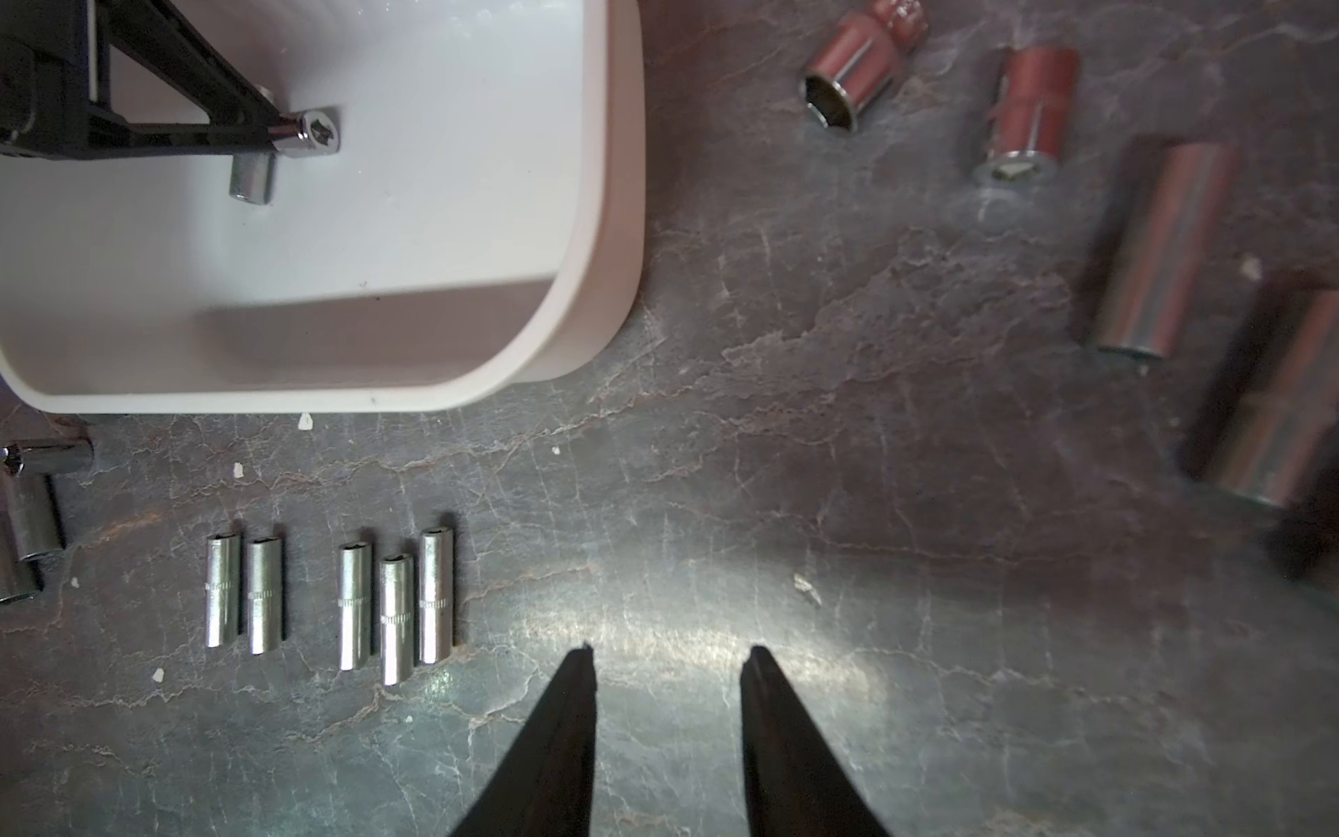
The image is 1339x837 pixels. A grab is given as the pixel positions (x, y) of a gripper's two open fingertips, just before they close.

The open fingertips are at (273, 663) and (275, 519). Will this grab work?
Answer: Yes

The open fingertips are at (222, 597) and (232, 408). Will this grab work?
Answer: No

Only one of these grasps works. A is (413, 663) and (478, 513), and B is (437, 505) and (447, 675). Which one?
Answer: B

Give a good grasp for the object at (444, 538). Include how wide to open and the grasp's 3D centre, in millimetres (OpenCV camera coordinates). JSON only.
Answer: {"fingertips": [[439, 507], [446, 673]], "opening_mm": 62, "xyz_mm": [-87, 67, 188]}

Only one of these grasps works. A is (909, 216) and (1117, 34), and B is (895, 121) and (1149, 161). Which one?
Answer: A

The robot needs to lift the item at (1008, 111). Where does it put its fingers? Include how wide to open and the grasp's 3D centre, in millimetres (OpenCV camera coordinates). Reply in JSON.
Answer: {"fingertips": [[934, 129], [1101, 131]], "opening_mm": 41, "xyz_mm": [99, -73, 131]}

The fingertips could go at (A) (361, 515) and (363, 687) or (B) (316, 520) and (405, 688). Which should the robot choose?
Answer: A

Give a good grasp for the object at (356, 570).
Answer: [[359, 496], [367, 707]]

